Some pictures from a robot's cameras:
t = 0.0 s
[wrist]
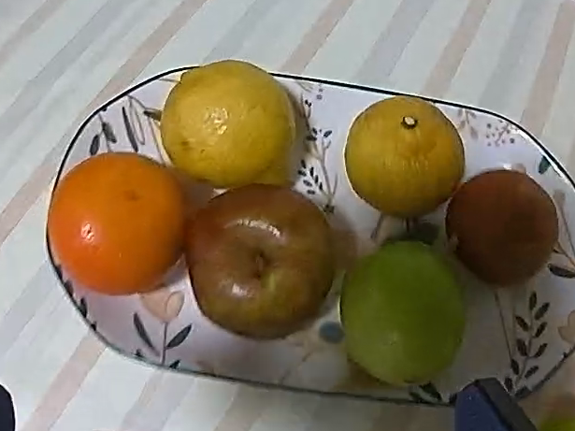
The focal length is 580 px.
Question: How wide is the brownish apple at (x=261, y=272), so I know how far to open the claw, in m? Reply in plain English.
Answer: Close to 0.06 m.

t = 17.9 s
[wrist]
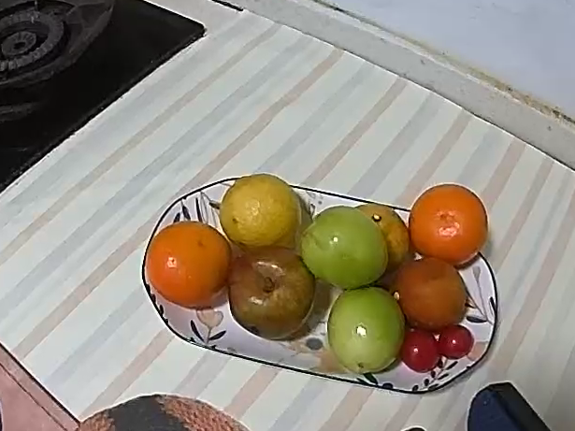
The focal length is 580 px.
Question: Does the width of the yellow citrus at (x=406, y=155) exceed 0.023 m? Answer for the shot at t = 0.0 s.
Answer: yes

